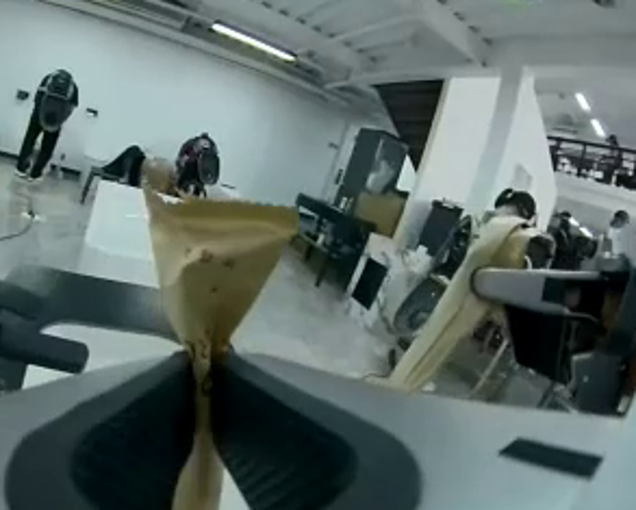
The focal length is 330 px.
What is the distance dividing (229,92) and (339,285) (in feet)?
10.532

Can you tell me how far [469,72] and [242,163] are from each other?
338.3cm

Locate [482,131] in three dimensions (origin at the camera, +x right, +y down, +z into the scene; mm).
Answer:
(1879, -1258, 3527)

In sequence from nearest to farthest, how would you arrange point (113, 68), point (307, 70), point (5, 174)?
1. point (5, 174)
2. point (113, 68)
3. point (307, 70)

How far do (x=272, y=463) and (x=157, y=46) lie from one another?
514.0cm

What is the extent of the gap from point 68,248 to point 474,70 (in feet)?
13.505

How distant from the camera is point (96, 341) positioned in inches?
19.94

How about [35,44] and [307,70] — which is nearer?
[35,44]

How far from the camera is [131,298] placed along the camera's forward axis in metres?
0.643

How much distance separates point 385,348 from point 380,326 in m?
0.240

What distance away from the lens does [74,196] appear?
10.260 ft

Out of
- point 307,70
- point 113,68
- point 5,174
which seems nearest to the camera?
point 5,174

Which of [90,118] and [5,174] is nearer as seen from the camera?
[5,174]

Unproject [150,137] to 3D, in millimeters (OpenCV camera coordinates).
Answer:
(-2390, -1712, 4134)

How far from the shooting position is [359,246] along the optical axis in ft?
13.869

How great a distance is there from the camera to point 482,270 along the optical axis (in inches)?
11.61

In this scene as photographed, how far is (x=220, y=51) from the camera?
13.016 feet

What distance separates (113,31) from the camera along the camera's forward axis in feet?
10.609

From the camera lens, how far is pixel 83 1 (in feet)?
8.942

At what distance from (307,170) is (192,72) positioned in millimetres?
2512

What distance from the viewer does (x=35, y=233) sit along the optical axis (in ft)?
6.508

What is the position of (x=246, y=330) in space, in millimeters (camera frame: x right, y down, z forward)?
(-485, 551, 2323)

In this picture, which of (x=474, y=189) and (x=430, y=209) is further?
(x=430, y=209)
